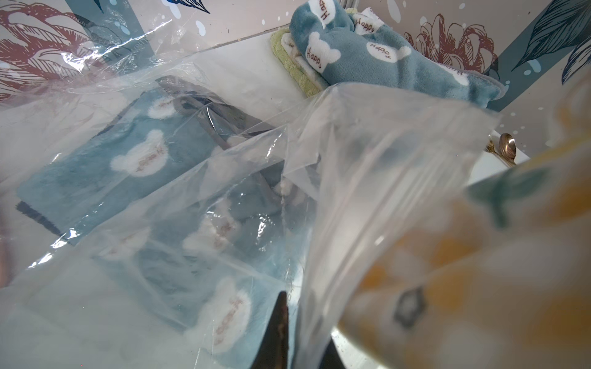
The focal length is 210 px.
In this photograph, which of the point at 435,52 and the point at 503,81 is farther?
the point at 435,52

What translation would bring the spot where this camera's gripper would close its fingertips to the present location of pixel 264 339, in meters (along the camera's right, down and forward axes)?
(-0.010, -0.002, -0.028)

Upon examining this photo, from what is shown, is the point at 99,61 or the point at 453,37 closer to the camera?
the point at 99,61

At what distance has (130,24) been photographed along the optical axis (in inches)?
15.02

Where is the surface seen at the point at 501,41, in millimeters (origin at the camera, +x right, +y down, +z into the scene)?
(445, -281, 444)

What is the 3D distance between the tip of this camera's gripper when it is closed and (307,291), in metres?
0.006

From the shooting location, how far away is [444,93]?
1.008 ft

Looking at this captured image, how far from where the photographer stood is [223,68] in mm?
425

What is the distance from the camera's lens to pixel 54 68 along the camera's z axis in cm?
35.5

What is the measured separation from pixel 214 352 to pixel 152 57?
0.487m

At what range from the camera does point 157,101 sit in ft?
0.961

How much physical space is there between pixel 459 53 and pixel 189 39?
0.636 m

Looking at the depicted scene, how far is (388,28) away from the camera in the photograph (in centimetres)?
40.2

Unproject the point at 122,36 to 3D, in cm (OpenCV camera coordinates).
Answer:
(-31.9, -25.1, 38.3)

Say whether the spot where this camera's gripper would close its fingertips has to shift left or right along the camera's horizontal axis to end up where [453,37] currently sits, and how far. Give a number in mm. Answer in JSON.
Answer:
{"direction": "right", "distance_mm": 388}

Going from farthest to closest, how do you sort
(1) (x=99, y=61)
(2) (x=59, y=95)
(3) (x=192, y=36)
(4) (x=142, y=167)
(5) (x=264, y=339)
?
1. (3) (x=192, y=36)
2. (1) (x=99, y=61)
3. (2) (x=59, y=95)
4. (4) (x=142, y=167)
5. (5) (x=264, y=339)

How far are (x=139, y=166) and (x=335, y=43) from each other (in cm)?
33.8

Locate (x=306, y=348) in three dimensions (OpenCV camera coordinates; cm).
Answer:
(0.4, 5.3, 7.0)

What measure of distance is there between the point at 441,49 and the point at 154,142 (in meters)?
0.674

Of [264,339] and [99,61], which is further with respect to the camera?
[99,61]

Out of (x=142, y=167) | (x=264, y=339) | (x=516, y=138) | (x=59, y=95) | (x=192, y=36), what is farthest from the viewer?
(x=516, y=138)

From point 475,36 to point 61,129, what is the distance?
0.818 meters

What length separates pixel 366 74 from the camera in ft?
1.064

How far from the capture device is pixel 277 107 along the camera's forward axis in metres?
0.394

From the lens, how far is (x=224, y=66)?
0.429m

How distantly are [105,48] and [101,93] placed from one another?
0.087 m

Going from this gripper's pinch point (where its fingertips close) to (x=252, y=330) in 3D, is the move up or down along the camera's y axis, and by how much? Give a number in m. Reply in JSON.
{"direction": "down", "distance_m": 0.086}
